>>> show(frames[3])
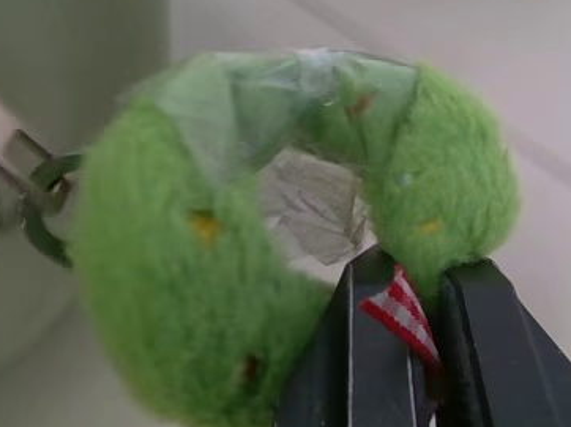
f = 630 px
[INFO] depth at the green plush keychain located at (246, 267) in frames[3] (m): 0.07
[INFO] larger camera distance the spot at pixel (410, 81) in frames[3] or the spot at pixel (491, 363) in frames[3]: spot at pixel (410, 81) in frames[3]
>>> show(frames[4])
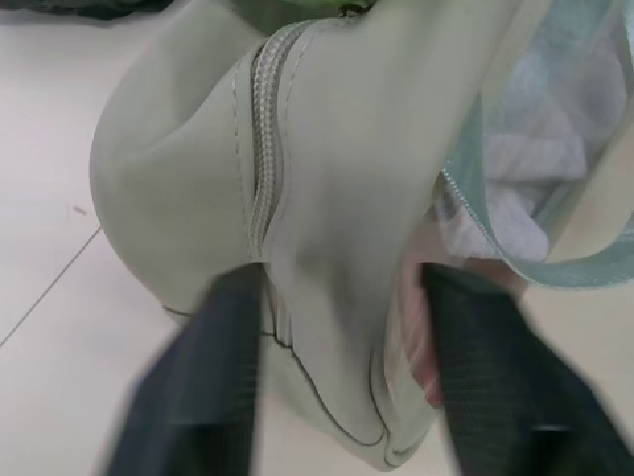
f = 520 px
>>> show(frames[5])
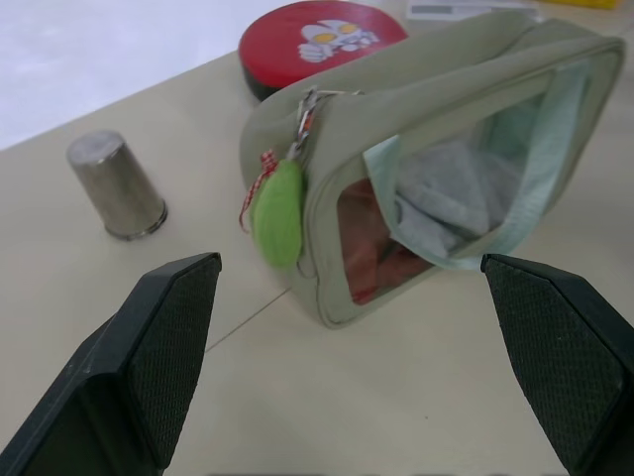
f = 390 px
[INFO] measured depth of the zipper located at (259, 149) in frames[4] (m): 0.11
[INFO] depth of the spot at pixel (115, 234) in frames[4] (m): 0.15
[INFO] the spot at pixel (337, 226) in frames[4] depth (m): 0.11
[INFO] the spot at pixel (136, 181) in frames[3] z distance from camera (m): 0.07
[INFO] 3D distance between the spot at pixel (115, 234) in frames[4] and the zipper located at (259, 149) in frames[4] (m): 0.06
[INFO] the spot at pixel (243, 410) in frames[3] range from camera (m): 0.07
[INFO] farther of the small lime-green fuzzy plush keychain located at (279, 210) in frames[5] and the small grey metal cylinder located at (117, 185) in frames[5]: small grey metal cylinder
